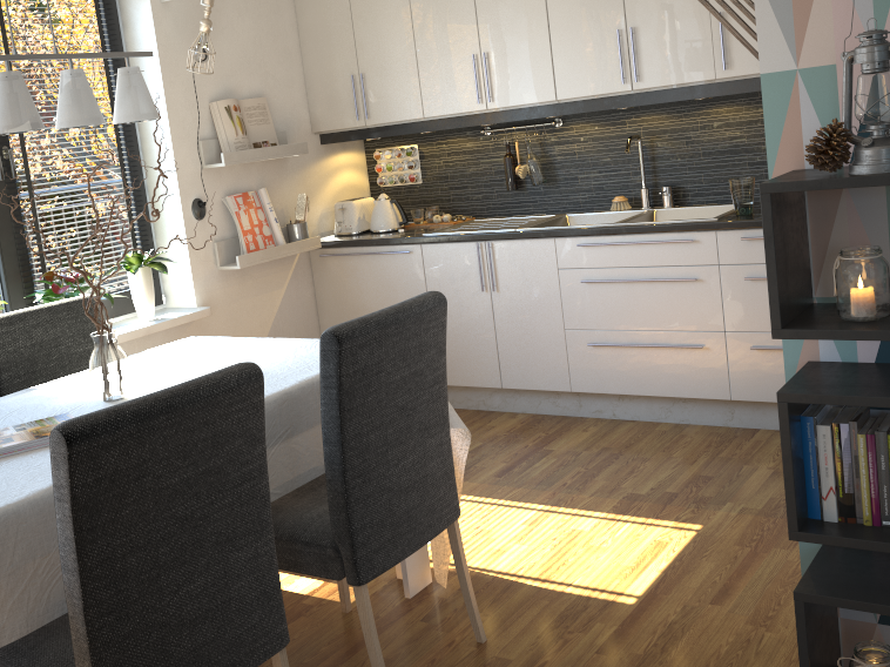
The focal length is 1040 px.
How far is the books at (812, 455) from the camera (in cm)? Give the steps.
Edges: (814, 403), (809, 517)
Actual size: about 22.9 cm
Size in pixels = sqrt((814 - 809)^2 + (517 - 403)^2) = 114 px
Distance from the camera = focal length * actual size / size in pixels = 1040 * 22.9 / 114 = 208.9 cm
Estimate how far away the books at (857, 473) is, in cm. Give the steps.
Edges: (861, 410), (857, 522)
Actual size: about 22.0 cm
Size in pixels = sqrt((861 - 857)^2 + (522 - 410)^2) = 112 px
Distance from the camera = focal length * actual size / size in pixels = 1040 * 22.0 / 112 = 204.3 cm
